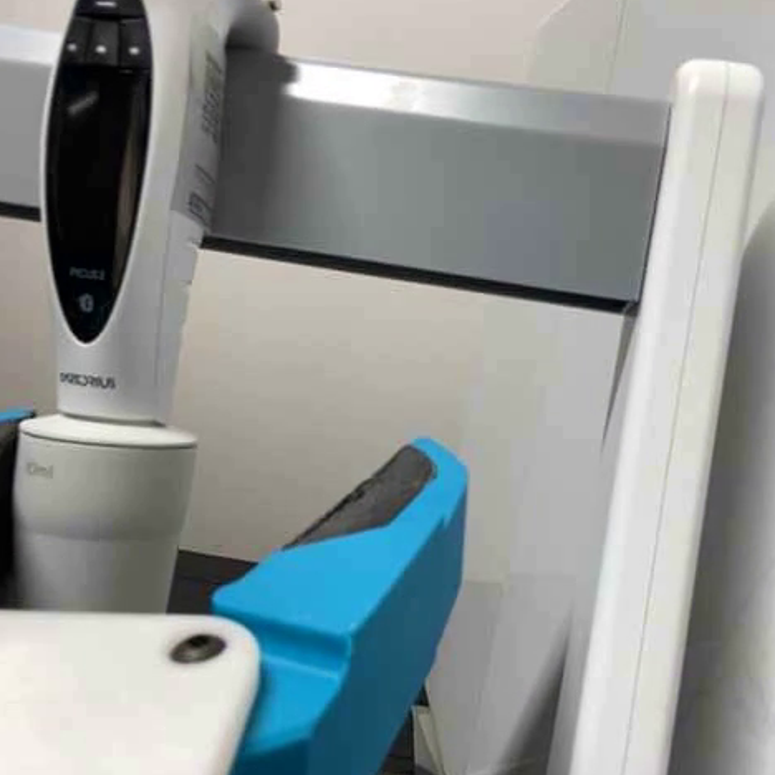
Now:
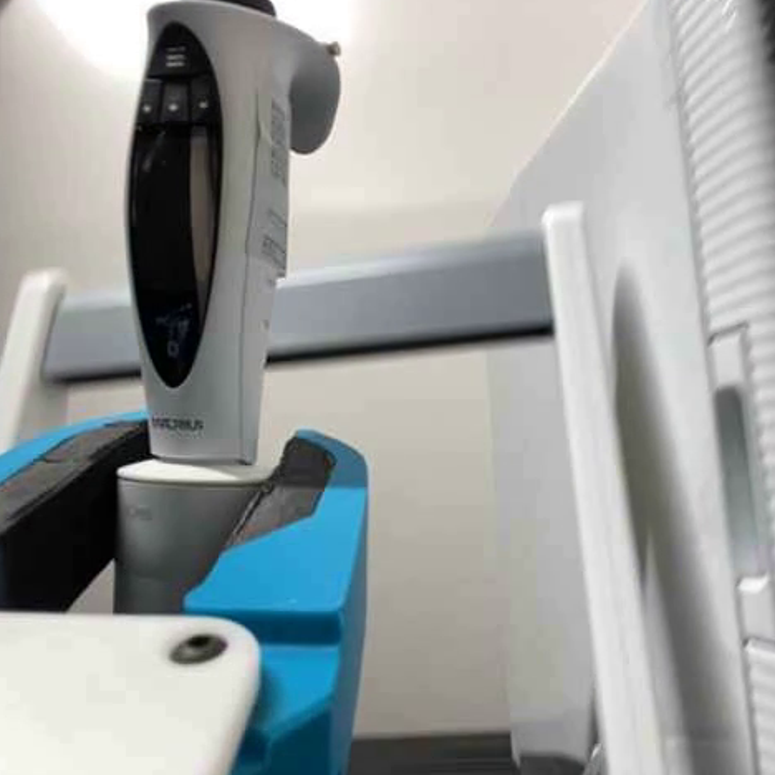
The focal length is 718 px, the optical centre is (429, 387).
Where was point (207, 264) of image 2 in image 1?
moved
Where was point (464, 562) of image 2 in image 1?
[425, 409]
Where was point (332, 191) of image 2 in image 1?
out of view
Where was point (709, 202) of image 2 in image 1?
out of view
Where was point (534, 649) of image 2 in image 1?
[474, 571]
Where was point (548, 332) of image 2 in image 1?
[630, 304]
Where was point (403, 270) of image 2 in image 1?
[393, 121]
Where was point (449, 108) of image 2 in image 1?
out of view
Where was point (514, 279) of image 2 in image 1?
[591, 192]
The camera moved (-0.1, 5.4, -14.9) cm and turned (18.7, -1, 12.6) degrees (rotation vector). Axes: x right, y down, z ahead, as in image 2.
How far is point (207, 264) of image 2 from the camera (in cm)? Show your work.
Match in image 1: it moved, so can't triangulate
Estimated depth ~ 11.5 cm
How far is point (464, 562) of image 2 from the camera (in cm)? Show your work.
Match in image 1: (425, 409)
Lens distortion: small
Corrected for the turn = (425, 409) rotated by (-18.7, 1, -12.6) degrees = (470, 652)
Parallax in y = 652 - 562 = 90 px
Pixels from centre = 652 - 387 = 265 px
Depth = (focal length * move down - pixels from centre * move ahead) / parallax = (718 * 5.4 - 265 * (-14.9)) / 90 = (3877.2 - (-3948.5)) / 90 = 7825.7 / 90 = 87.0 cm
